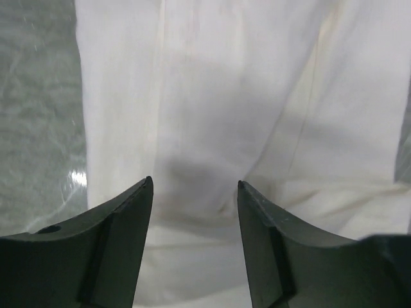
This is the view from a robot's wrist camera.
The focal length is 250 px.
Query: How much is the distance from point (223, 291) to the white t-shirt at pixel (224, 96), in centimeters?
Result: 15.8
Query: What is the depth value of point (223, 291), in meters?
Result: 0.206
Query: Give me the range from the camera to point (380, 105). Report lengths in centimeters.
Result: 19.4
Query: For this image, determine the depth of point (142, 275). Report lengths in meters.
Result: 0.206
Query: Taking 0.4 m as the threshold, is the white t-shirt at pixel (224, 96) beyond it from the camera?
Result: No
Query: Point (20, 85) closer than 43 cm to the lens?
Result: Yes
